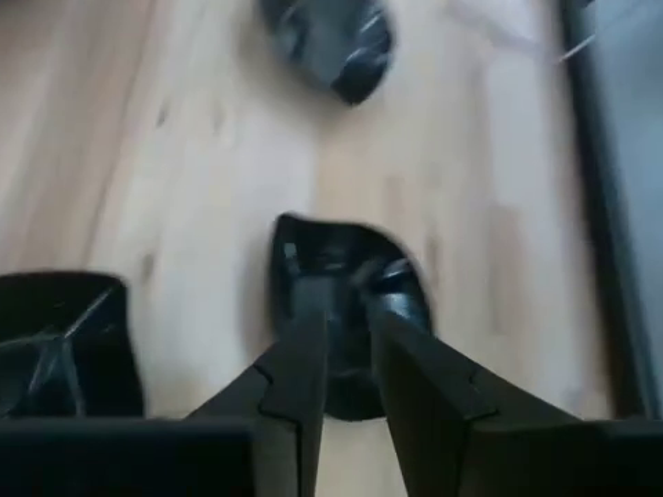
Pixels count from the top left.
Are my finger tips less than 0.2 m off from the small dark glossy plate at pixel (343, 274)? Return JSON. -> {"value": true}
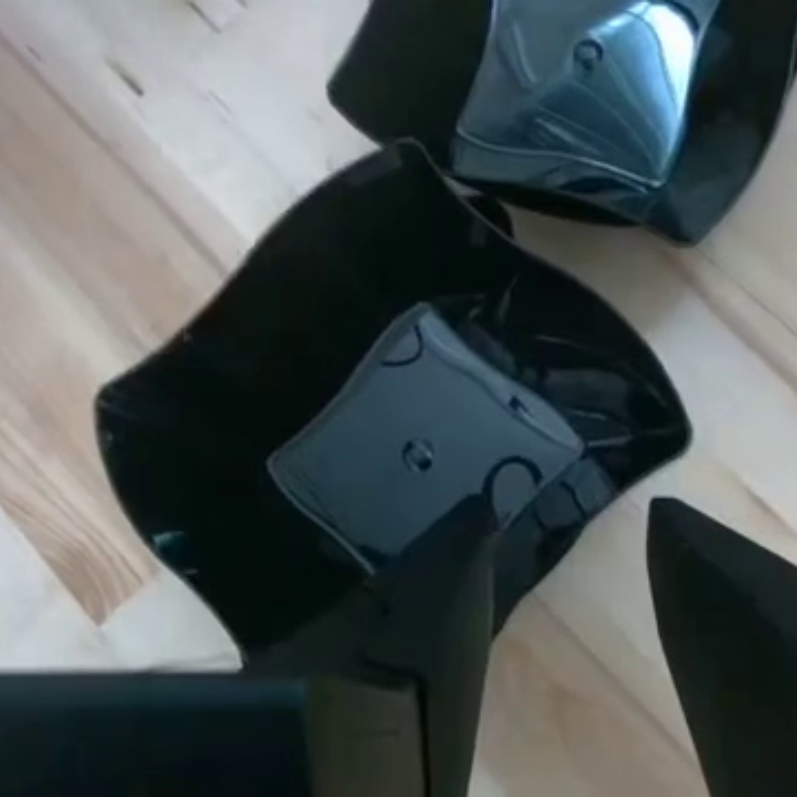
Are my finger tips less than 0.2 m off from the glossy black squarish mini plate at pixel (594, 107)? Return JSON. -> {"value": true}
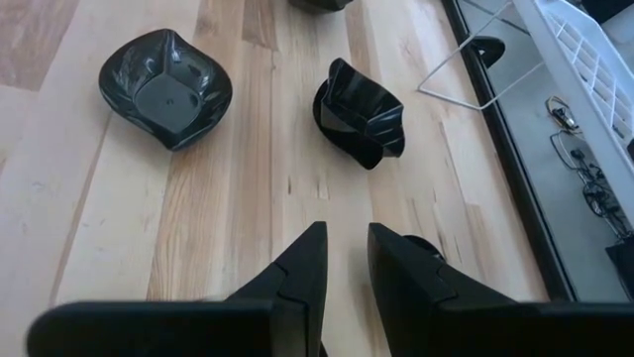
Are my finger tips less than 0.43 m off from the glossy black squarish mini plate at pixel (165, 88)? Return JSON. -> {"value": true}
